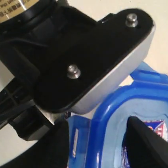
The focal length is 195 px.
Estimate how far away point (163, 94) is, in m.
0.128
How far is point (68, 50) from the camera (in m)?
0.102
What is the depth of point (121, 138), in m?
0.121
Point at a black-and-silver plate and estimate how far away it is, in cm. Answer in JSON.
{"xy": [94, 67], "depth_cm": 9.2}
